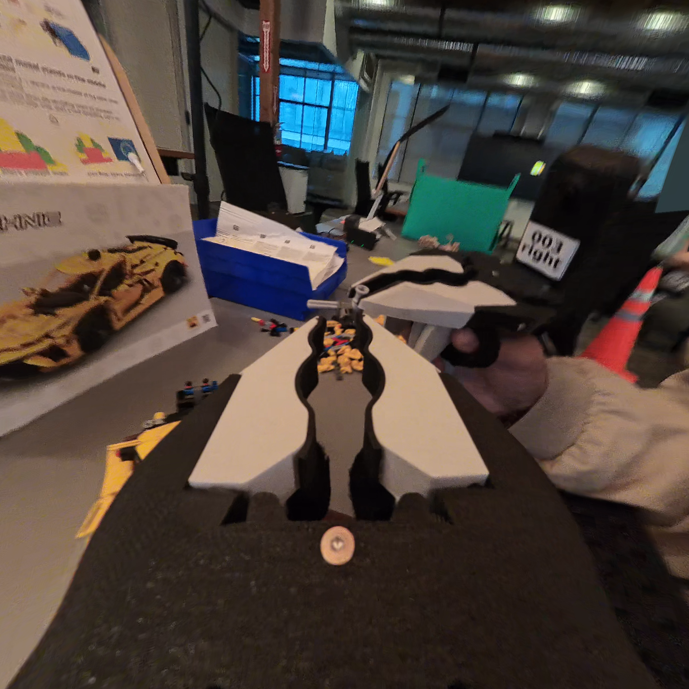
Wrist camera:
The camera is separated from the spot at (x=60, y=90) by 28.9 cm.
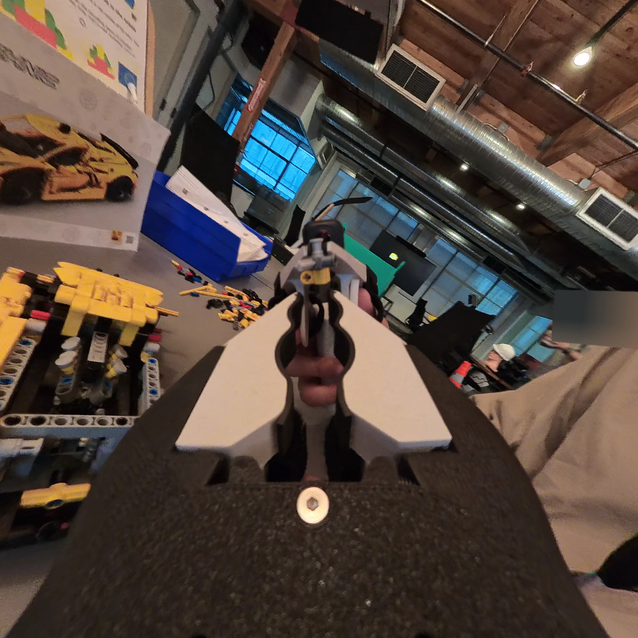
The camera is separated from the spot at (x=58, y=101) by 26.4 cm.
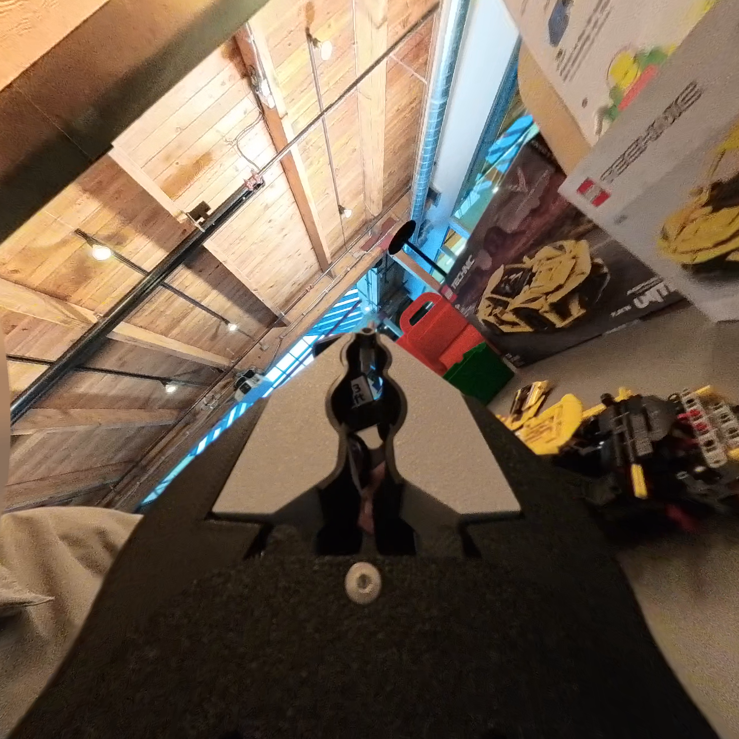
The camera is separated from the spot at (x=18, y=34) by 121.4 cm.
